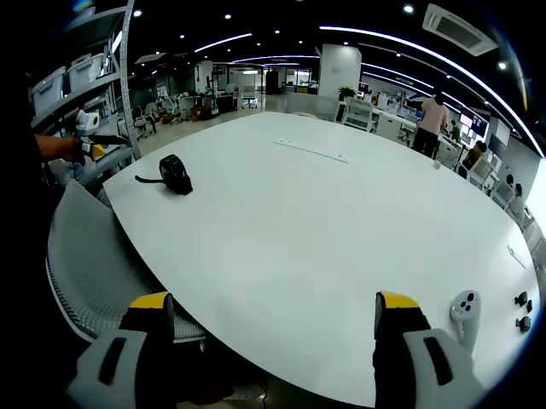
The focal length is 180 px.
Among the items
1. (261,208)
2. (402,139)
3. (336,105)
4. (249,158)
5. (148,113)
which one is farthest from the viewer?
(148,113)

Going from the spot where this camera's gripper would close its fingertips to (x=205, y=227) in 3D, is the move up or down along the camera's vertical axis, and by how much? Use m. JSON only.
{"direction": "up", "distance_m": 0.031}

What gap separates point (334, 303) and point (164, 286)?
0.26 m

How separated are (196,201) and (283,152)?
34.2 cm

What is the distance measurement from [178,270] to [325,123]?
3.483 ft

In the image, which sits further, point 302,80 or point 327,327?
point 302,80

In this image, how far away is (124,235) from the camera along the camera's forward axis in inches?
11.78

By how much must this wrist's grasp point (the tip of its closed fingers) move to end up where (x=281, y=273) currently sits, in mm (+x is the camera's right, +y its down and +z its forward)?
(3, 33, 132)

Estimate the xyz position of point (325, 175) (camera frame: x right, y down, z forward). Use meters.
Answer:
(0.137, -0.097, 0.482)

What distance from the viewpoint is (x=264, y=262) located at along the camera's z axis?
271mm

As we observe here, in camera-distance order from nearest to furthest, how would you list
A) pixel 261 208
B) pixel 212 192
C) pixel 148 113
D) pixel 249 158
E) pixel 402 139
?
pixel 261 208, pixel 212 192, pixel 249 158, pixel 402 139, pixel 148 113

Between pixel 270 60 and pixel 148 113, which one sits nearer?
pixel 148 113

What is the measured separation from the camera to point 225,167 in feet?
1.64

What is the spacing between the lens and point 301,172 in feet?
1.60

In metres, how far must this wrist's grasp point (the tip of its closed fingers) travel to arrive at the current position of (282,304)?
0.12

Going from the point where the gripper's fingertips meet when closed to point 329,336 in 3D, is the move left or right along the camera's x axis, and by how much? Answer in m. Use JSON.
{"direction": "right", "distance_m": 0.065}

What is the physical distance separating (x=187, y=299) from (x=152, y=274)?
95 mm

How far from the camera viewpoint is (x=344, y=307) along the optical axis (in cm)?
21.5

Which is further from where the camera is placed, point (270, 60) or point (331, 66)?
point (270, 60)

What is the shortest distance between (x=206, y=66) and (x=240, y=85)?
4.689 feet

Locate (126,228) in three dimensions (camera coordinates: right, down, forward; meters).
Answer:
(-0.336, 0.041, 0.301)

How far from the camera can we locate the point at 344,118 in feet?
8.46

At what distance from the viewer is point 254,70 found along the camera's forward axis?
4.91m

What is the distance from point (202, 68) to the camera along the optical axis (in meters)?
4.13

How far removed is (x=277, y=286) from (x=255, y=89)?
6479mm

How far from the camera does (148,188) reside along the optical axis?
0.42m

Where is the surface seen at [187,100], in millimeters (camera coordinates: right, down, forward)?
(-2556, -3189, 4011)
